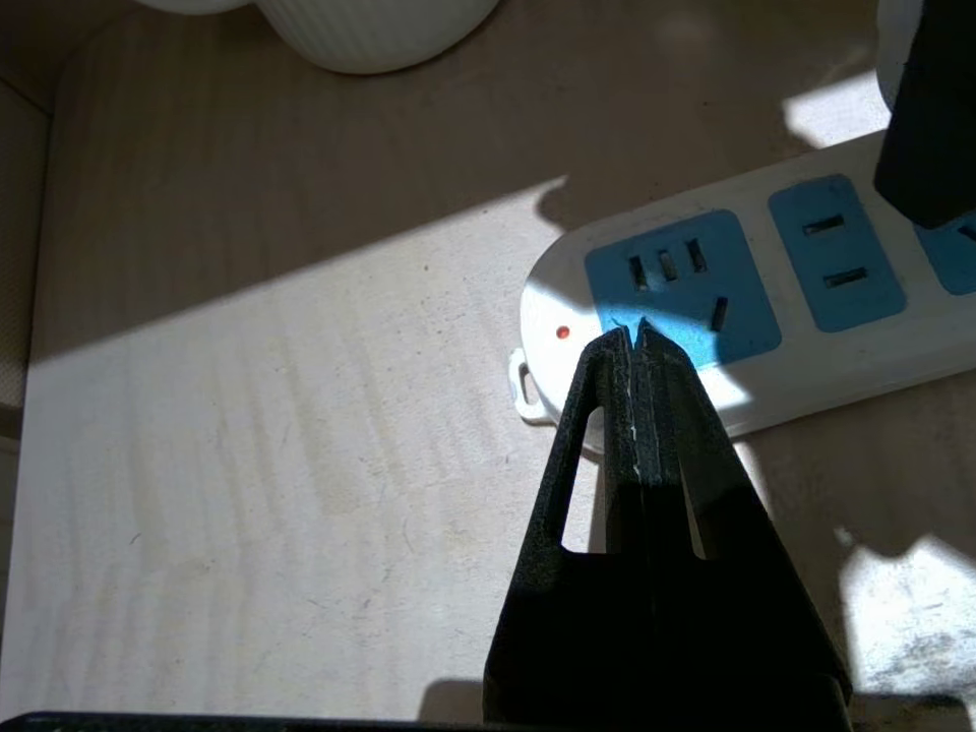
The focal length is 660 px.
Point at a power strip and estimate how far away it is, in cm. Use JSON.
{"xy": [837, 296], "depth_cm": 13.2}
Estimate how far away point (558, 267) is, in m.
0.15
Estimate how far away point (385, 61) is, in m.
0.22
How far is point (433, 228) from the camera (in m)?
0.20
